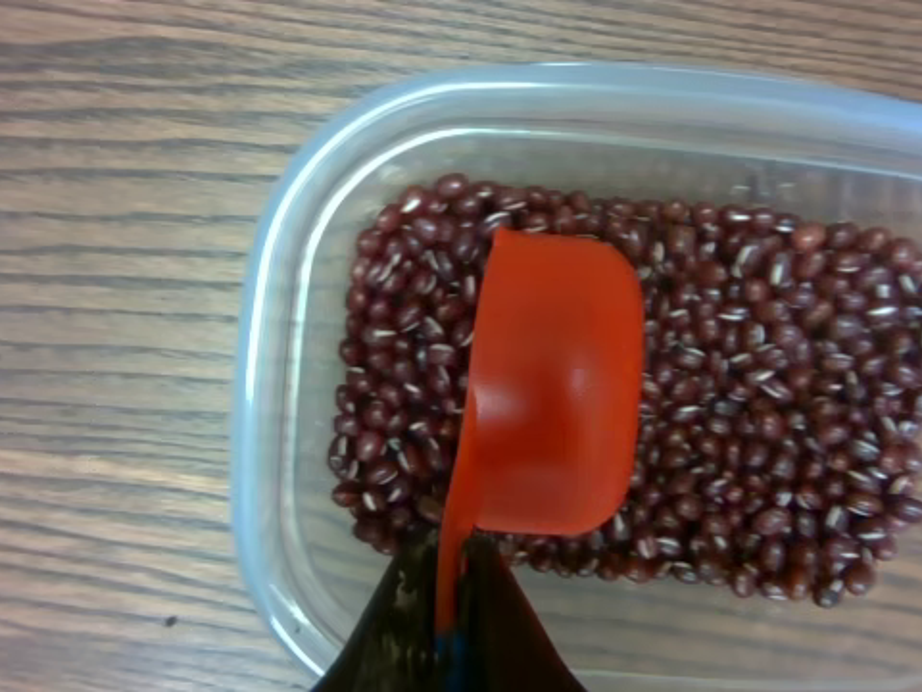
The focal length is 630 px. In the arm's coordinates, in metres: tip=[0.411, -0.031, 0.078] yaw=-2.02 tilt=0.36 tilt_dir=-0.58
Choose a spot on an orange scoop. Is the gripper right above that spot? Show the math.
Orange scoop: at (552, 400)
Spot straight below the gripper: (454, 487)
Error right in the image ≈ 0.015 m
Error up in the image ≈ 0.025 m
Image right, in the arm's axes = (cos(yaw), sin(yaw)) = (cos(-2.02), sin(-2.02)) = (-0.434, -0.901)
Image up, in the arm's axes = (-sin(yaw), cos(yaw)) = (0.901, -0.434)
Move = error right × image right + error up × image up = 0.015 × (-0.434, -0.901) + 0.025 × (0.901, -0.434) = (0.016, -0.024) m
New position = tip + move = (0.411, -0.031) + (0.016, -0.024) = (0.427, -0.055) m
Length of the move = √(0.016² + (-0.024)²) = 0.029 m
Lined up (within 0.02 m)? 0.029 ≥ 0.02, so no
